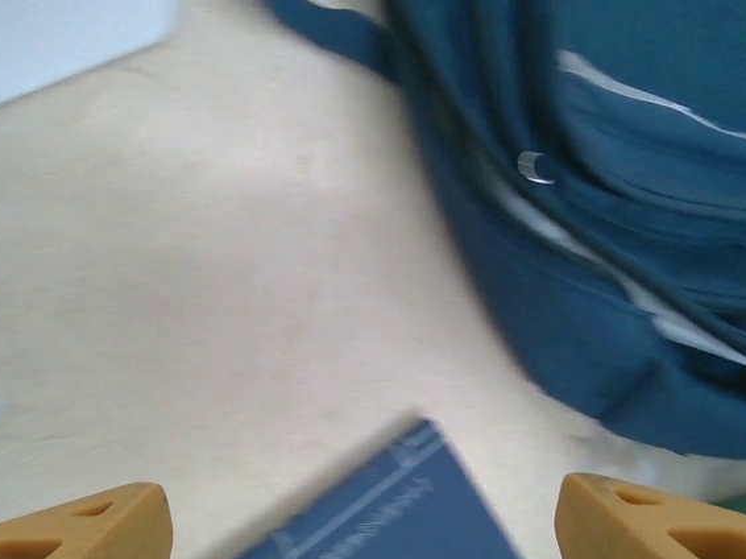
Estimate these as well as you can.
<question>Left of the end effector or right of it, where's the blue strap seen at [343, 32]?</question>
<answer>left</answer>
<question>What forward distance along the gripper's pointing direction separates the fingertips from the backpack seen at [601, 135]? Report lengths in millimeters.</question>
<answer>139 millimeters</answer>
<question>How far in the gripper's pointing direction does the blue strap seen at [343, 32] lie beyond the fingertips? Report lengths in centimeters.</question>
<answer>18.7 centimeters</answer>
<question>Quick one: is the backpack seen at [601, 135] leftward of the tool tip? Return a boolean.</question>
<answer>false</answer>
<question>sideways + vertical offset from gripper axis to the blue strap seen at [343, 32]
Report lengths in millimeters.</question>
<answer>left 10 millimeters, then up 84 millimeters</answer>
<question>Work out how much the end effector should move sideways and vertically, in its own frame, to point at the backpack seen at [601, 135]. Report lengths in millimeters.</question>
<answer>right 90 millimeters, then up 48 millimeters</answer>
